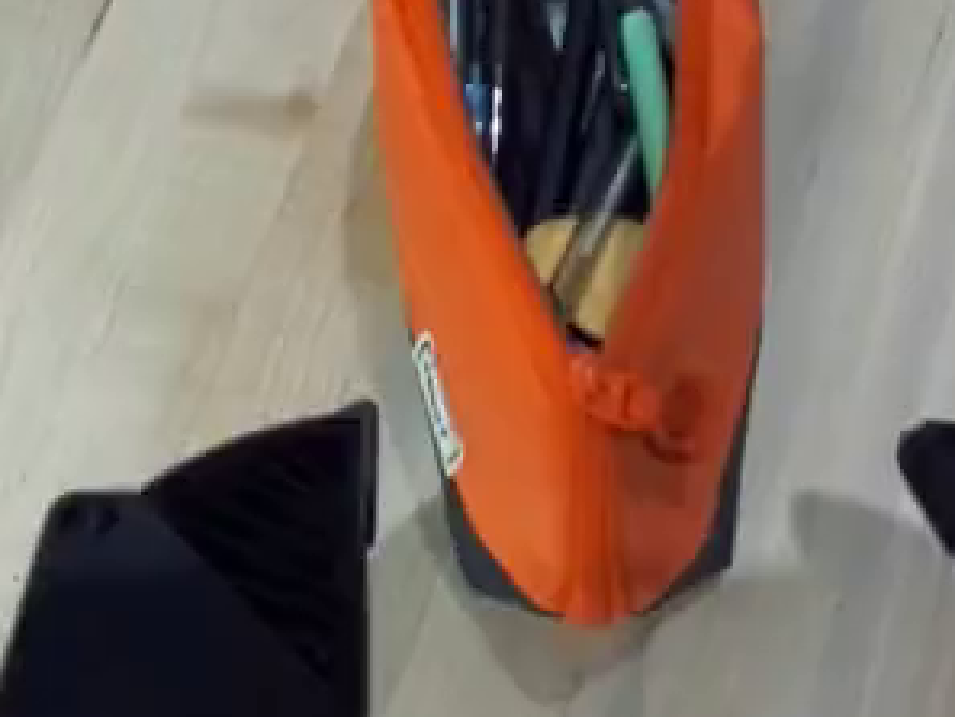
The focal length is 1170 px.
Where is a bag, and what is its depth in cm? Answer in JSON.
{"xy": [590, 419], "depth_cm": 26.1}
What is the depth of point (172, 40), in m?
0.415
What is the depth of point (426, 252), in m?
0.293
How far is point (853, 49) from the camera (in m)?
0.372
